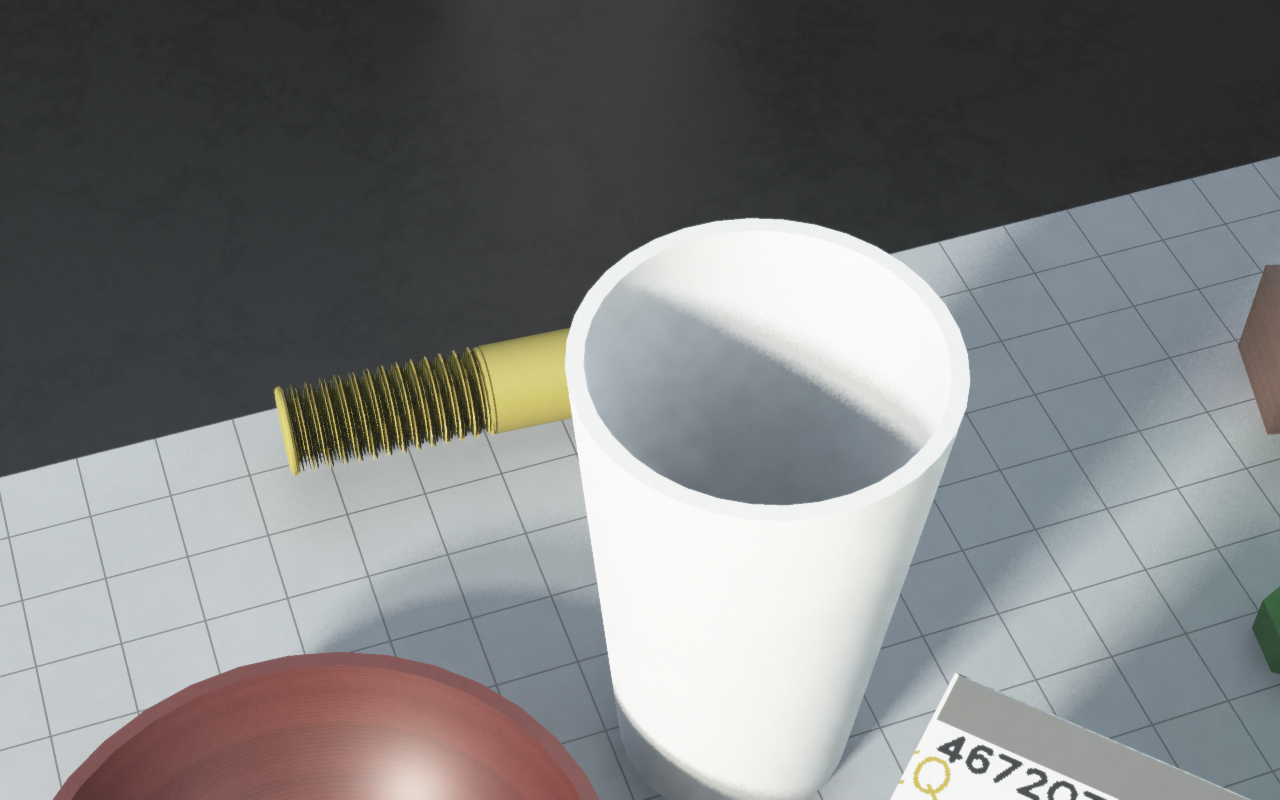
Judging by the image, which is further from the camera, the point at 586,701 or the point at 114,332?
the point at 114,332

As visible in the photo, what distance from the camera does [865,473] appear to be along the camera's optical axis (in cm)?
39.1

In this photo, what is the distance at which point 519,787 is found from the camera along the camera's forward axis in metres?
0.39

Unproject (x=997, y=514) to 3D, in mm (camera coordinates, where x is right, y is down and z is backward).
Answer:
(77, 25, -463)

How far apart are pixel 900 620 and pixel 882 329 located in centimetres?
9.6

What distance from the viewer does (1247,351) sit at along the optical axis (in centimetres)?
49.0

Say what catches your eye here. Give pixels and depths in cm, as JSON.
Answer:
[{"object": "cup", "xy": [757, 418], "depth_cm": 39.7}]

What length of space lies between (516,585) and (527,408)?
0.125 feet

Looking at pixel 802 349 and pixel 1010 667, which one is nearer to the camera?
pixel 802 349

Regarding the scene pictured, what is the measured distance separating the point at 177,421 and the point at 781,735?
3.954ft

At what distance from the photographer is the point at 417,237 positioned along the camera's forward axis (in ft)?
5.45

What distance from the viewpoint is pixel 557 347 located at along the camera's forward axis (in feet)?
1.50

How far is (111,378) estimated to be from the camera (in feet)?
5.12

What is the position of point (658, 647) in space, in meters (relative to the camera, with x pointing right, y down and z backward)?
(0.003, 0.043, -0.368)

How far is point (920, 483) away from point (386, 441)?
15.3cm

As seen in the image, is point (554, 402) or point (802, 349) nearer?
point (802, 349)

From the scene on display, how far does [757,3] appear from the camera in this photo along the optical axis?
185.6cm

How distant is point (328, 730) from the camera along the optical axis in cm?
40.3
